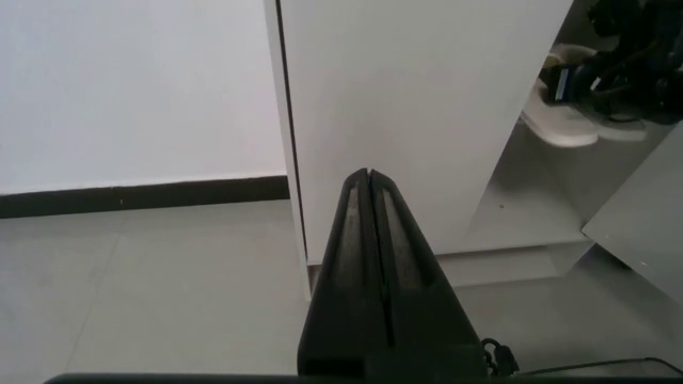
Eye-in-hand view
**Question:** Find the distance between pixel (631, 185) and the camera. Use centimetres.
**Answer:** ~53.2 centimetres

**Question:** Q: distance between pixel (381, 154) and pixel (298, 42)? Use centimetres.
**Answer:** ~16.3 centimetres

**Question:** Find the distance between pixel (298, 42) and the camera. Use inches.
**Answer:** ~12.1 inches

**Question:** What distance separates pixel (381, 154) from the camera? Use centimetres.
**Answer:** ~41.6 centimetres

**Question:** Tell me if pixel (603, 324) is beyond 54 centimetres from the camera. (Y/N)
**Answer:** Y

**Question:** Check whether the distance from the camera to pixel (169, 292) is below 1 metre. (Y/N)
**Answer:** Y

